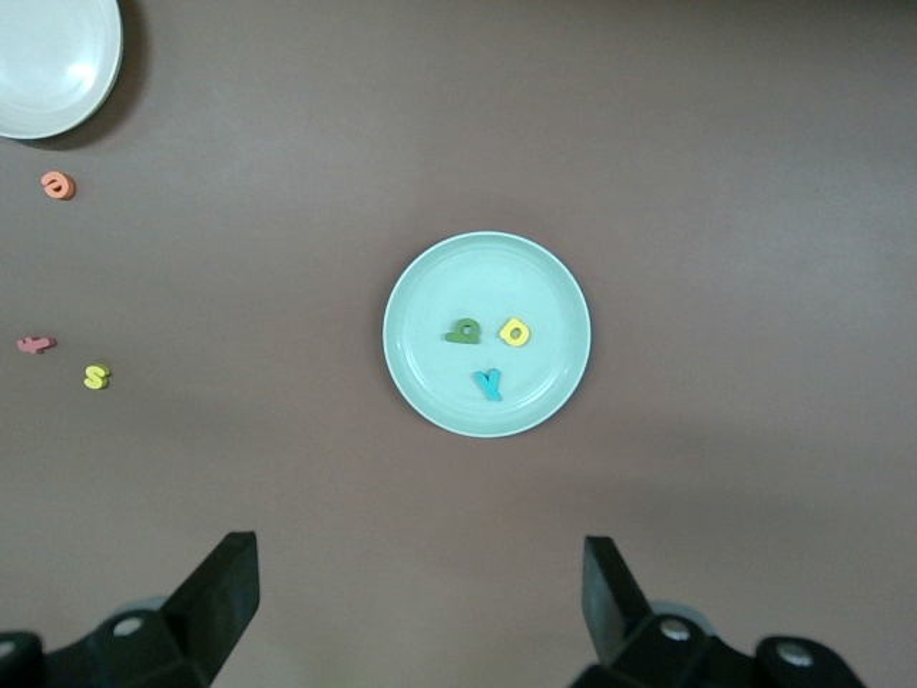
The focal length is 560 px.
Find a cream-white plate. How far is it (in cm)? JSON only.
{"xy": [62, 46], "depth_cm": 52.0}
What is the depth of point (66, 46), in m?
0.520
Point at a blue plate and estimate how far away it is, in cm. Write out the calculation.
Position in the image: (497, 386)
Edge pixels: (383, 334), (589, 334)
Size in pixels = 589 - 383 = 206 px
Actual size ≈ 19.8 cm
Depth = focal length * actual size / size in pixels = 560 * 19.8 / 206 = 53.8 cm
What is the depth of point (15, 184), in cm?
54.9
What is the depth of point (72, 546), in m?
0.609
